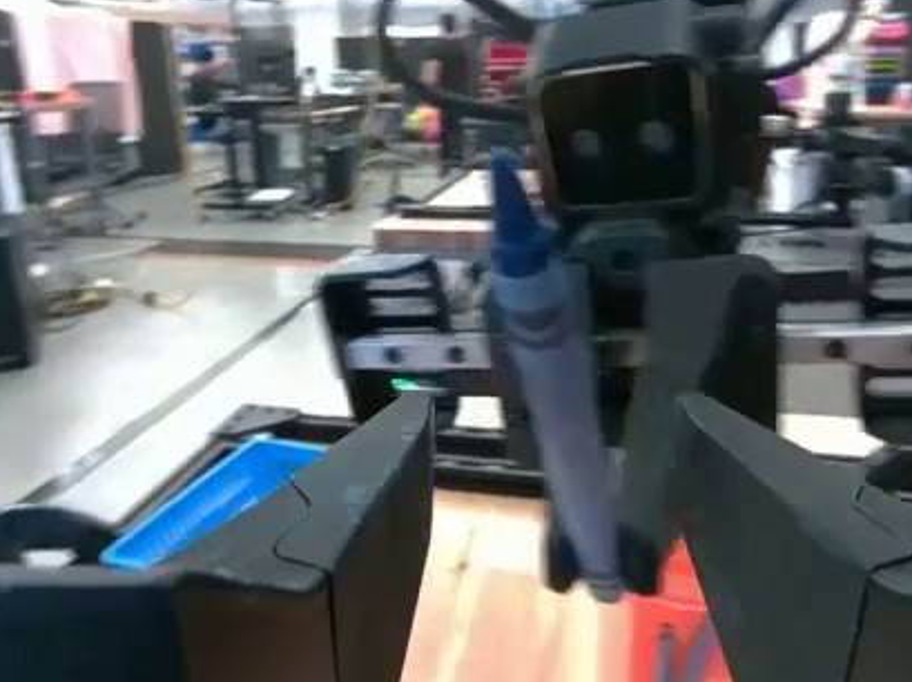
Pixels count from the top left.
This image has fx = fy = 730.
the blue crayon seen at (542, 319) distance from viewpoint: 8.8 cm
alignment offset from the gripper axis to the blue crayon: Left by 0.4 cm; up by 2.4 cm
